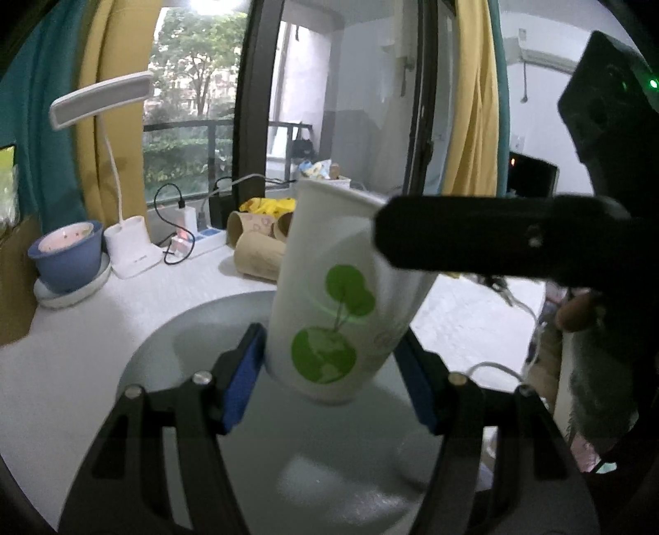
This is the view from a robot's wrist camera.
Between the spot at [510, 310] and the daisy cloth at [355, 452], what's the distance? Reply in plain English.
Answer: I don't see any daisy cloth in this image.
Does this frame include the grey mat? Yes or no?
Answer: Yes.
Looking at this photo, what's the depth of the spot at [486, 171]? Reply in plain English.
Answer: Its depth is about 955mm.
